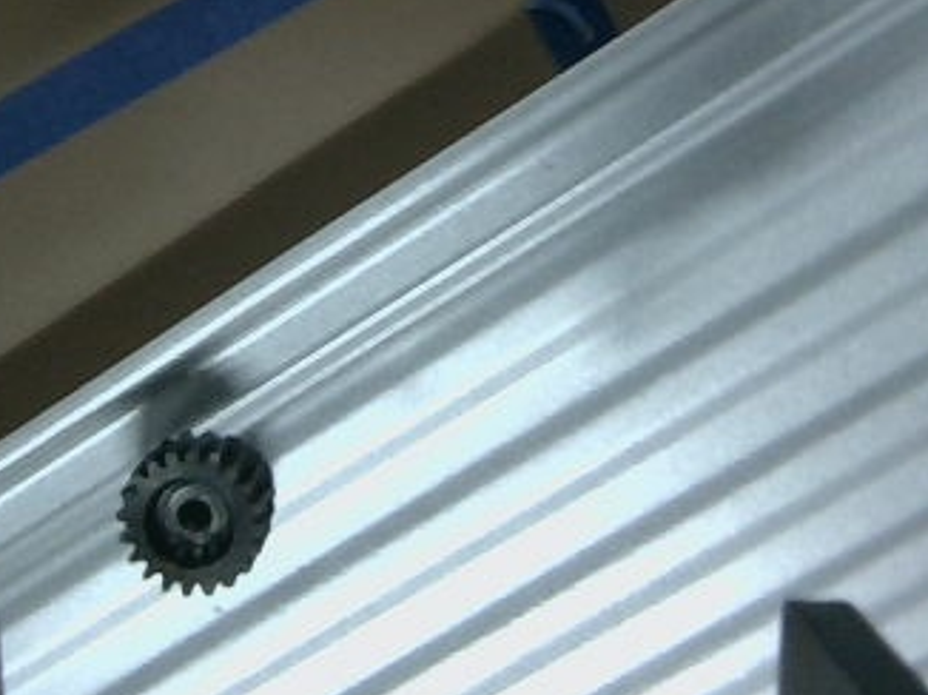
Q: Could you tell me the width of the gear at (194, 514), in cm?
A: That'd be about 2.2 cm.
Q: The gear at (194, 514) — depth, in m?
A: Looks like 0.192 m.
